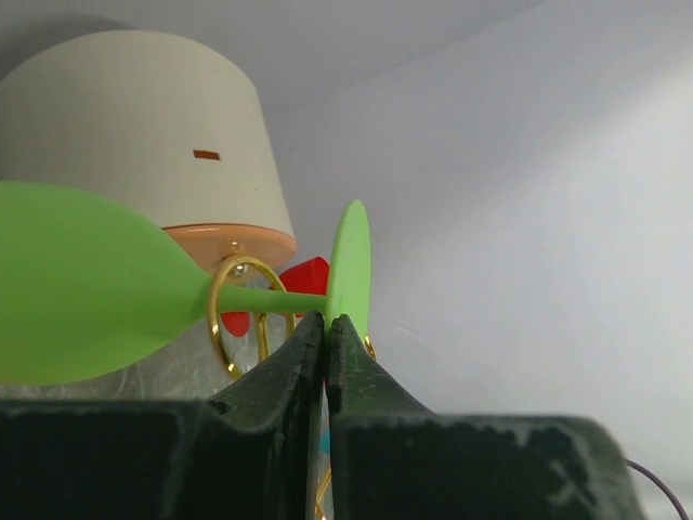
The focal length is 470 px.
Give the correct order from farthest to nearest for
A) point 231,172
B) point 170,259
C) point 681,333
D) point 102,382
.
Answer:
point 681,333
point 102,382
point 231,172
point 170,259

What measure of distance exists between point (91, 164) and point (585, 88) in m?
0.723

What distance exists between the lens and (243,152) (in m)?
0.385

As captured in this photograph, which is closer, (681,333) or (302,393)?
(302,393)

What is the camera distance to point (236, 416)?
6.9cm

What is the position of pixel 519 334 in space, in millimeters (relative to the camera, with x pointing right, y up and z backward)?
(312, -134, -840)

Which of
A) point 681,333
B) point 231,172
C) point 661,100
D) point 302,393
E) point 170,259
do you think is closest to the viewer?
point 302,393

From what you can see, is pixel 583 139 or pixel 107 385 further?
pixel 583 139

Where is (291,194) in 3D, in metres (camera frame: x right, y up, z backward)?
(-0.106, 0.127, -0.913)

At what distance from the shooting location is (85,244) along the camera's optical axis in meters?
0.132

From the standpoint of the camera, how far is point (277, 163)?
90.6cm

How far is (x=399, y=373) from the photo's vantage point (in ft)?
3.019

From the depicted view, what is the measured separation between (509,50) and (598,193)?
275 mm

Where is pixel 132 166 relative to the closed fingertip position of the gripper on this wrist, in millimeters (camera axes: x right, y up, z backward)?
(-144, 84, -176)

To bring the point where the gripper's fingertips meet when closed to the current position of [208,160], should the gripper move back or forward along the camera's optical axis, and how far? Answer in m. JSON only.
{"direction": "forward", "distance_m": 0.202}

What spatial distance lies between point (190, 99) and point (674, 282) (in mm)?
786

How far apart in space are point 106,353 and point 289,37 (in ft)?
1.691

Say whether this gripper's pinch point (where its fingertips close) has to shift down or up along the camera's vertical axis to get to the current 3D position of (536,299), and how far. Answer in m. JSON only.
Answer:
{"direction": "down", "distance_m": 0.051}

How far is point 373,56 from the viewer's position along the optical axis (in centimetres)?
72.4

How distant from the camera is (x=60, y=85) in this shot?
34.1cm

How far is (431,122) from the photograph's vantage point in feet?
2.669

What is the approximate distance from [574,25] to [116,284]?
0.817 metres

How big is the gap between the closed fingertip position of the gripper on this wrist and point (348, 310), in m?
0.009

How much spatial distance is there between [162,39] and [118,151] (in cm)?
10.2

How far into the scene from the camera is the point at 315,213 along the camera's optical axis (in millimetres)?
906

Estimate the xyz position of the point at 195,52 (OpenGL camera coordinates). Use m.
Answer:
(-0.122, 0.167, -0.376)
